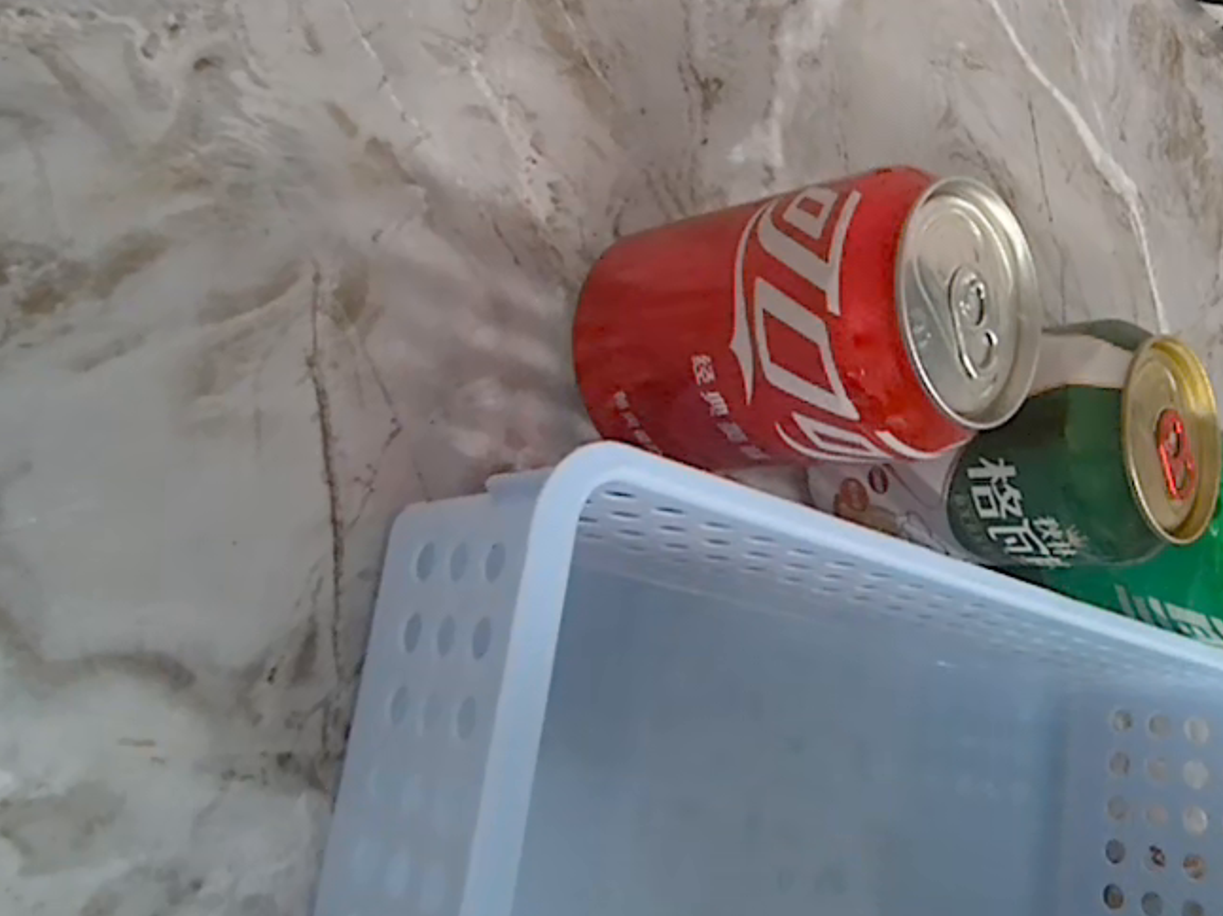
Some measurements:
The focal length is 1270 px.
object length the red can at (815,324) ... 120mm
